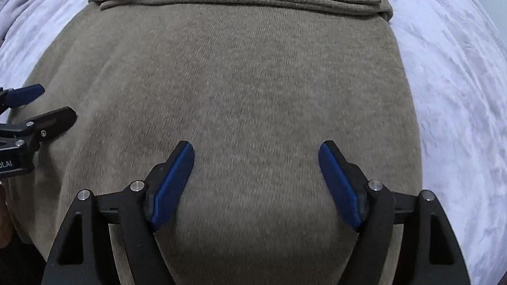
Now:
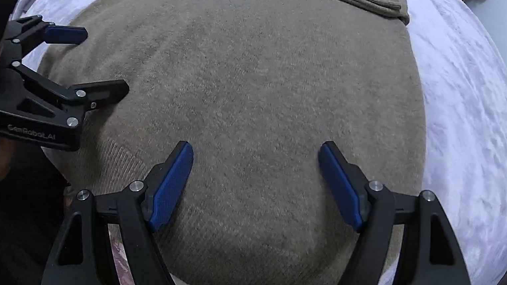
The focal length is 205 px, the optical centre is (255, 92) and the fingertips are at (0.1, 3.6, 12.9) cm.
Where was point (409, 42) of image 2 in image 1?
[396, 43]
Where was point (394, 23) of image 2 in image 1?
[374, 23]
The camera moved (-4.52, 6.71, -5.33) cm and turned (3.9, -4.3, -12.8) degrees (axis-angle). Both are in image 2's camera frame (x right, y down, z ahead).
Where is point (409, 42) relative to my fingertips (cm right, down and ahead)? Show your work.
Same point in image 1: (396, 43)
Lens distortion: too large to triangulate
Depth by eye ≈ 19.3 cm
Right of the camera ≈ 19.0 cm
Down from the camera ≈ -6.1 cm
Offset = (right, down, depth) − fingertips = (19.0, -6.1, 19.3) − (0.1, 3.6, 12.9) = (18.9, -9.7, 6.4) cm
Between the fingers? no
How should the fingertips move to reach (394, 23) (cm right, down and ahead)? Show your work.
Same point in image 1: (374, 23)
Lens distortion: too large to triangulate
Depth by eye ≈ 21.8 cm
Right of the camera ≈ 18.8 cm
Down from the camera ≈ -9.4 cm
Offset = (right, down, depth) − fingertips = (18.8, -9.4, 21.8) − (0.1, 3.6, 12.9) = (18.7, -13.0, 8.9) cm
Between the fingers? no
